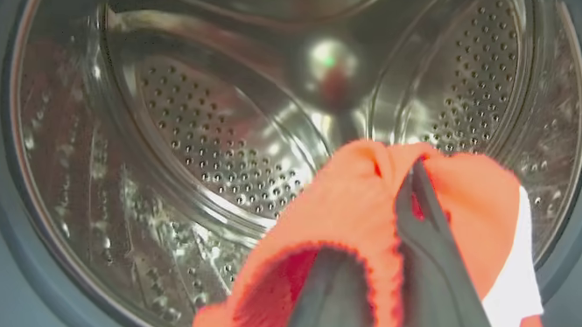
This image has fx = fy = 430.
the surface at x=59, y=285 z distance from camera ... 27.5 cm
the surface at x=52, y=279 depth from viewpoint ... 27.5 cm
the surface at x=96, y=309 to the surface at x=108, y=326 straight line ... 1.2 cm
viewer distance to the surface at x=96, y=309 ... 28.5 cm
